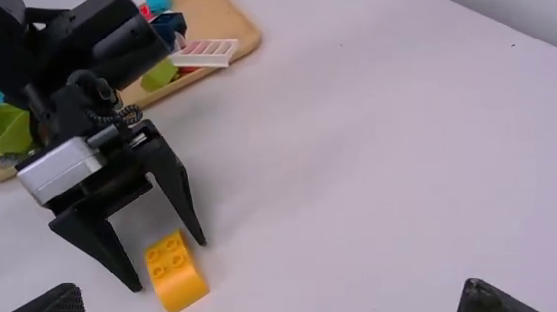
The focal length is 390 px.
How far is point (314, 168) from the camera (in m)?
0.333
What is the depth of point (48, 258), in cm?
35.0
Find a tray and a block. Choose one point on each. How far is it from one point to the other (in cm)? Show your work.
Tray: at (212, 16), depth: about 56.2 cm
Block: at (179, 282), depth: about 27.4 cm
Gap in the image plane: about 29.8 cm
Depth gap = 56.2 - 27.4 = 28.8 cm
Straight-line distance = sqrt(gap in the image plane^2 + depth gap^2) = sqrt(29.8^2 + 28.8^2) = 41.4 cm
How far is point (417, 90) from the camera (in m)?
0.358
